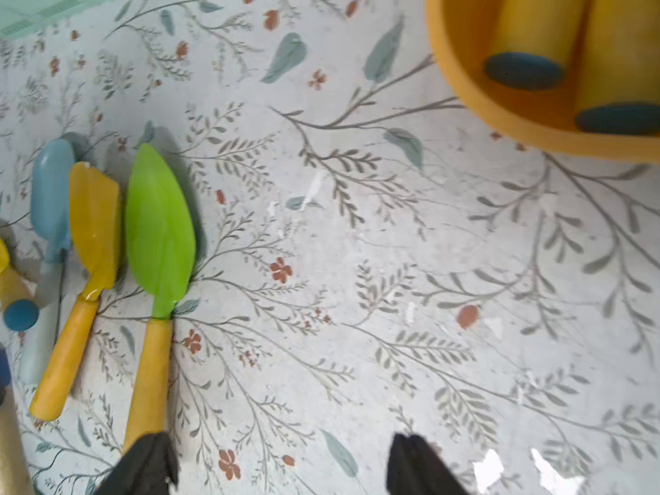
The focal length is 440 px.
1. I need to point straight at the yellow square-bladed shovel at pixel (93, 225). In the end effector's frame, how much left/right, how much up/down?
left: 0.142 meters / down: 0.066 meters
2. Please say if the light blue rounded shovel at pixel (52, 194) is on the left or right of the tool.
left
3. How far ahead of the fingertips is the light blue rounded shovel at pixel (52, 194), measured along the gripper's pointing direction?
roughly 0.283 meters
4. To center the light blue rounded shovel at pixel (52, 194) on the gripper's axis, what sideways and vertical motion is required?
left: 0.205 meters / down: 0.073 meters
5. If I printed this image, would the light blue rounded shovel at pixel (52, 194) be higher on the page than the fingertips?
yes
